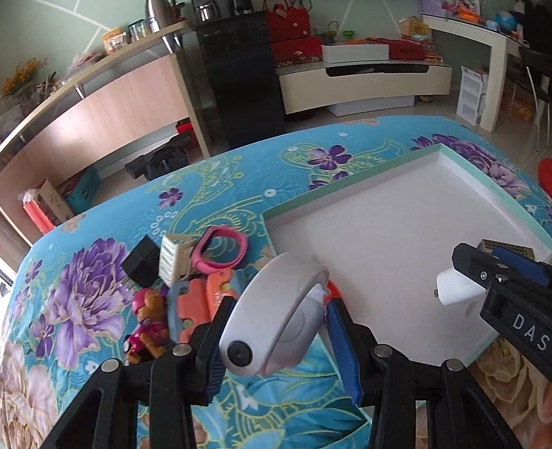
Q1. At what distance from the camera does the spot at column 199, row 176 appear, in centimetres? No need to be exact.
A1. Roughly 38 centimetres.

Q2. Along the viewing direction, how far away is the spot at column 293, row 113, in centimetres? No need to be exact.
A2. Roughly 136 centimetres.

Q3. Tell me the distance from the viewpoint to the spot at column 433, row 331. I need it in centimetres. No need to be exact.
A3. Roughly 17 centimetres.

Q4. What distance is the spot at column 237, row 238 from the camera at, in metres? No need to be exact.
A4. Roughly 0.28 metres.

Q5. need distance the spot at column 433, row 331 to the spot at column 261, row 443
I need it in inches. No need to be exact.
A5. Roughly 7 inches.

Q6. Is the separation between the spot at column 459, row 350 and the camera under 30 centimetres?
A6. Yes.

